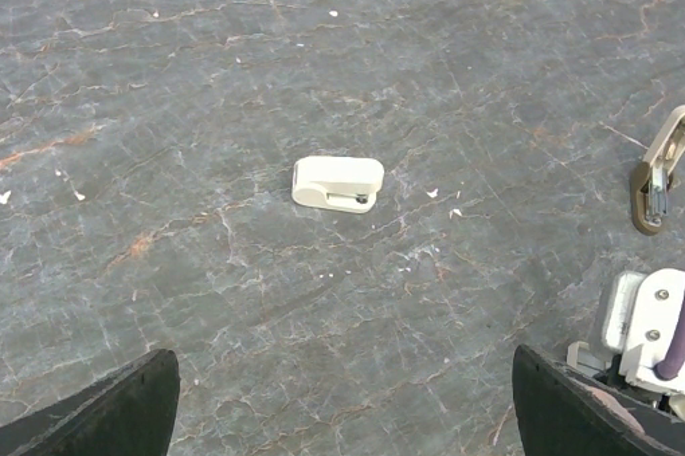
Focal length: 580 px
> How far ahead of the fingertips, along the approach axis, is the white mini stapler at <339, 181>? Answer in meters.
Counting only the direction the gripper points, the white mini stapler at <339, 181> is ahead of the jaw tips by 0.248 m.
